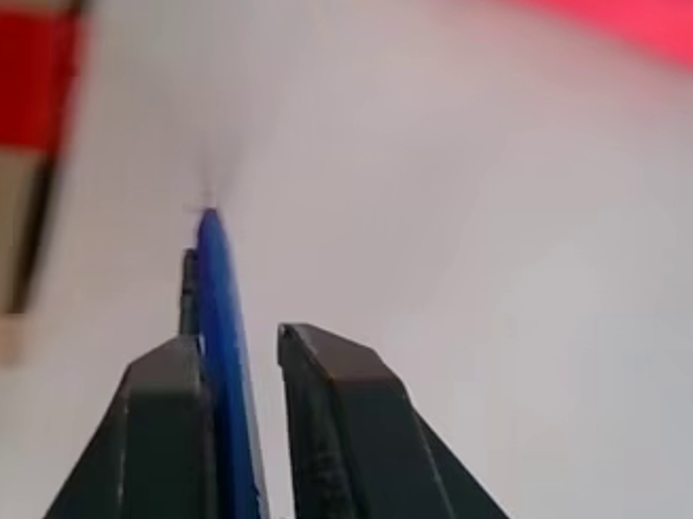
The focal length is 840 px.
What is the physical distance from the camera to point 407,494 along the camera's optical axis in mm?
67

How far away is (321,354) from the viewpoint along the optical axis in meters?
0.083

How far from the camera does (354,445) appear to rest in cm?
7.0

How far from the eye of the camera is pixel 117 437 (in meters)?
0.069

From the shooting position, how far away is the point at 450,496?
0.224 ft

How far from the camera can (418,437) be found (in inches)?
2.85

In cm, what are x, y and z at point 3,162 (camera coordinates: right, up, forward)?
(-9.4, 2.7, 21.8)

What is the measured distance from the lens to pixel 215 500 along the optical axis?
6.4 cm

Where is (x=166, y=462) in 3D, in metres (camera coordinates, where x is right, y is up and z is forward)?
(-0.014, -0.016, 0.066)

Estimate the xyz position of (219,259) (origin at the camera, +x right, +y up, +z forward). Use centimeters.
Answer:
(-1.8, 0.0, 11.6)

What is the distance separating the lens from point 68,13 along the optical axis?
0.782 ft

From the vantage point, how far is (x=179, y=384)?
7.5 centimetres
